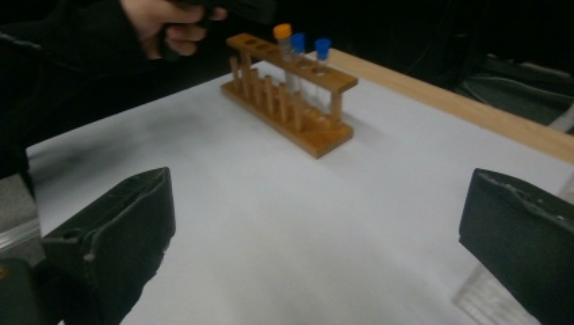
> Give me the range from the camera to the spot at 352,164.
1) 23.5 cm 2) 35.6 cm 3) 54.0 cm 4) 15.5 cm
2) 35.6 cm
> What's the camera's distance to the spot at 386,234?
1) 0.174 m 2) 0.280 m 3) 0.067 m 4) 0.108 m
2) 0.280 m
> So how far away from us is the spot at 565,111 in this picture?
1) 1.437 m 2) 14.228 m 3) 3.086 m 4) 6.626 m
1) 1.437 m
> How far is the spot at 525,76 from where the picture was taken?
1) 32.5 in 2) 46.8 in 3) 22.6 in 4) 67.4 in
4) 67.4 in
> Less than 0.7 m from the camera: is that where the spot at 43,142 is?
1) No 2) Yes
2) Yes
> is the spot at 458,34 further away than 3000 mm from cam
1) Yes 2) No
2) No
